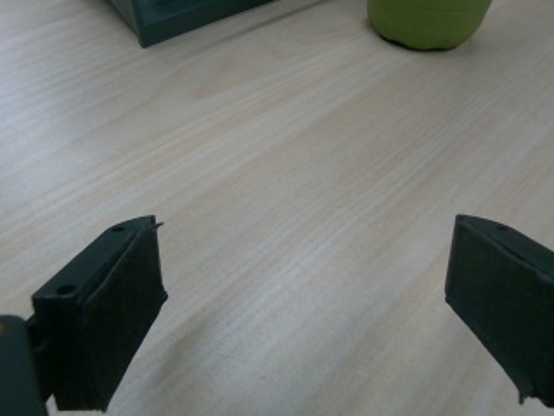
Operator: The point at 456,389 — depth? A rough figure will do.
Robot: 4 inches
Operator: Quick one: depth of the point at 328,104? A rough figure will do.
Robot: 8 inches
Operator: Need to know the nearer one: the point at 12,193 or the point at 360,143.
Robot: the point at 12,193
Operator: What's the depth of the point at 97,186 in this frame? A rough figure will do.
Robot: 6 inches
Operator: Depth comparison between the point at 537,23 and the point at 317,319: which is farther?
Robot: the point at 537,23
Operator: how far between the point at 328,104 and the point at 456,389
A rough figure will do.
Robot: 5 inches
